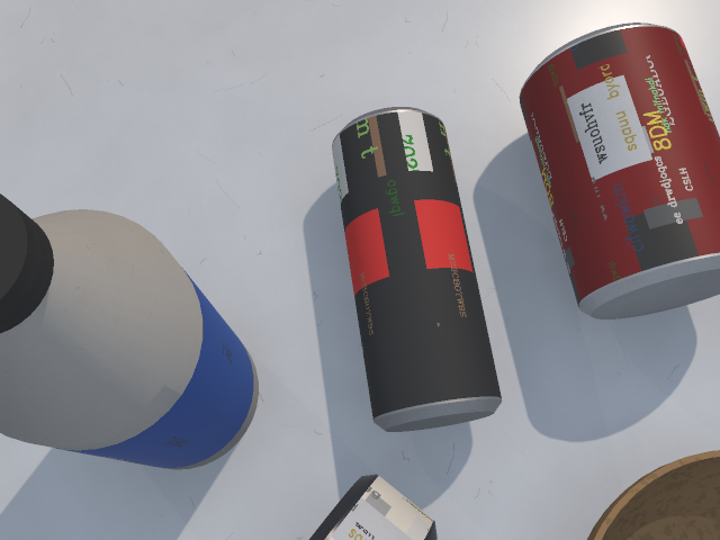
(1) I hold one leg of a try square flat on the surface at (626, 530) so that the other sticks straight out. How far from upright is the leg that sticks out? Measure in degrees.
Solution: 55
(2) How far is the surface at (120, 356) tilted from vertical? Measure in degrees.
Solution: 29
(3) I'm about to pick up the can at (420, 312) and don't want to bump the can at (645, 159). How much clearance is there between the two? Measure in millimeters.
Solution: 37
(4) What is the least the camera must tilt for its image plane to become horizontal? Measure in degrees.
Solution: 18
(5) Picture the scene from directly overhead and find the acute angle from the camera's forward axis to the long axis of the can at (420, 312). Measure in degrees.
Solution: 5
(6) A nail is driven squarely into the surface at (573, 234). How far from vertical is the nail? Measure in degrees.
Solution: 77
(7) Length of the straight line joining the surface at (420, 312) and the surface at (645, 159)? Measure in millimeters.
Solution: 105
